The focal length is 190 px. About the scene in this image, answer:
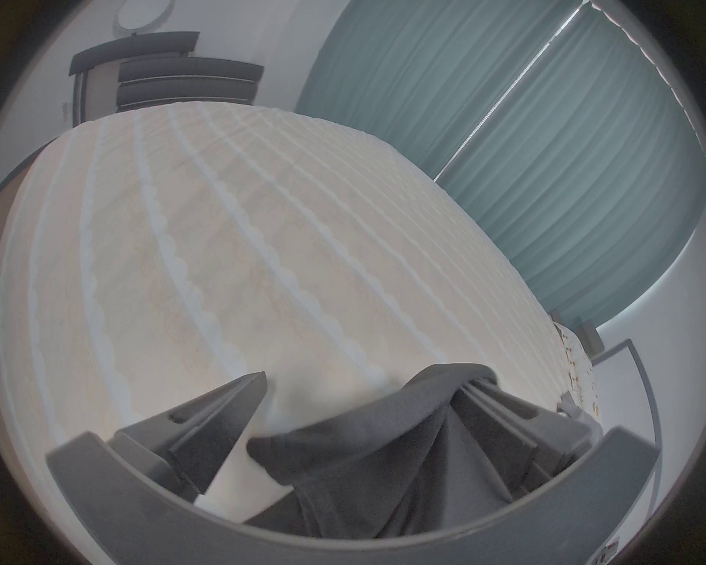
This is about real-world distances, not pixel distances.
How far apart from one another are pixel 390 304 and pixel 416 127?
149.4cm

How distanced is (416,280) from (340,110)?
1.86m

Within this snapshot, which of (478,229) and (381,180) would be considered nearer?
(381,180)

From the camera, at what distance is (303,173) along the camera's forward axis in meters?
0.28

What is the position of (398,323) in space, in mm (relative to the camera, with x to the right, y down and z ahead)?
(48, 43, 194)

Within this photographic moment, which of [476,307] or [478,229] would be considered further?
[478,229]

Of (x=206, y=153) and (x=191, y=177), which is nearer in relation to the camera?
(x=191, y=177)

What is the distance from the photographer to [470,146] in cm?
95.8

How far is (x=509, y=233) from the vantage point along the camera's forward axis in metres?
1.04

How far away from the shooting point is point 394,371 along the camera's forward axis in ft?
0.52

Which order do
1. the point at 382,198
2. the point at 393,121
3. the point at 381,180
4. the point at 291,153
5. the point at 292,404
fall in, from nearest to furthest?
the point at 292,404, the point at 291,153, the point at 382,198, the point at 381,180, the point at 393,121

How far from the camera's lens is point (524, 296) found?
0.63 metres

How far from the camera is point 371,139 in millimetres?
799

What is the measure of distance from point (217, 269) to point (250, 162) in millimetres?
198

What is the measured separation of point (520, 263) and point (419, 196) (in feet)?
3.67

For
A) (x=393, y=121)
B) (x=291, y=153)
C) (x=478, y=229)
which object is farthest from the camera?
(x=393, y=121)

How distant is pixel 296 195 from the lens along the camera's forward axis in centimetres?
23.6

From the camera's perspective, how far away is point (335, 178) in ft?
1.06

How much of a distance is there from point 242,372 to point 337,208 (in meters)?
0.23

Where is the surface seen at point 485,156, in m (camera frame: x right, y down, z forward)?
(0.857, -0.809, 0.934)

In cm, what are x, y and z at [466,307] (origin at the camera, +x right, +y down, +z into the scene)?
(19.0, 4.2, 28.9)

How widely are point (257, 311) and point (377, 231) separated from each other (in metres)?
0.20

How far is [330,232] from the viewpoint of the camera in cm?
22.4
